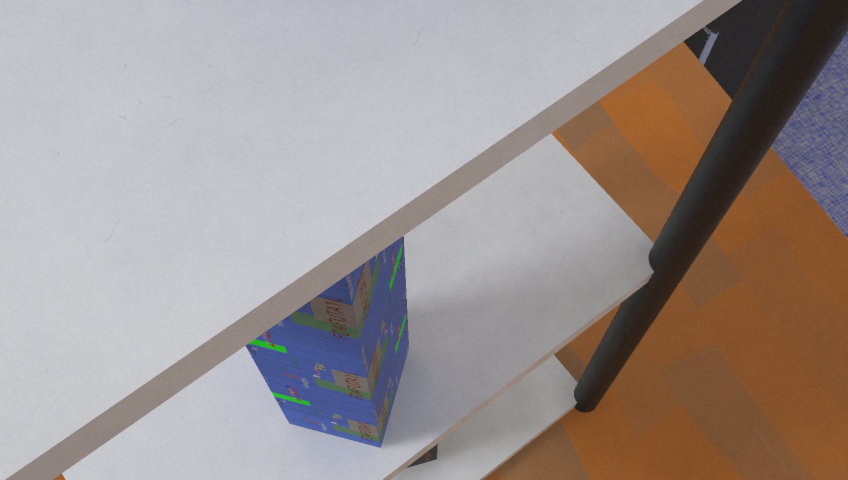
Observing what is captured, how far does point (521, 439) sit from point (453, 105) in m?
0.480

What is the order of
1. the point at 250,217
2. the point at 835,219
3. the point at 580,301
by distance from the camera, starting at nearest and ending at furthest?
the point at 250,217, the point at 580,301, the point at 835,219

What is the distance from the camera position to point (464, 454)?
2.091ft

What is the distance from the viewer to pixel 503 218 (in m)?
0.444

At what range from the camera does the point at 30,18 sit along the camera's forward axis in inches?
7.87

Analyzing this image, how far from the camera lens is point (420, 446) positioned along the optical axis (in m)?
0.402

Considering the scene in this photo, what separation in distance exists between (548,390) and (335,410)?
1.052 feet

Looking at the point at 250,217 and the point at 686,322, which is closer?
the point at 250,217

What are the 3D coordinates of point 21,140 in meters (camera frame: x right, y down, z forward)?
(-0.078, -0.019, 0.189)

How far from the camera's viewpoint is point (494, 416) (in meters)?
0.647

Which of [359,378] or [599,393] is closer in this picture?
[359,378]

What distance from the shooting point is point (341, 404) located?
1.136ft

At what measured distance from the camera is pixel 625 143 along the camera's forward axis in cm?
74.5

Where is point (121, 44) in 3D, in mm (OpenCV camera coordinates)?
(-61, -40, 197)

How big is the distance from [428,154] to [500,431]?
48.1cm

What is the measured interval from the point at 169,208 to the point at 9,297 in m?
0.032

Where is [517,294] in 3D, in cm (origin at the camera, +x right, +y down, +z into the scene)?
(4.1, 2.4, 42.9)

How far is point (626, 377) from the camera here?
2.204ft

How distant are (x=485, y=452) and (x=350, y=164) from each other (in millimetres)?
480

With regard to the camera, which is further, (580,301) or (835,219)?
(835,219)

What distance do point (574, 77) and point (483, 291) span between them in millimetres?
242

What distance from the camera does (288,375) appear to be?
32.7 centimetres

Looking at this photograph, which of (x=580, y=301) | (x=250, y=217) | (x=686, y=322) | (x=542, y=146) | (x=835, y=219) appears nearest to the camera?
(x=250, y=217)
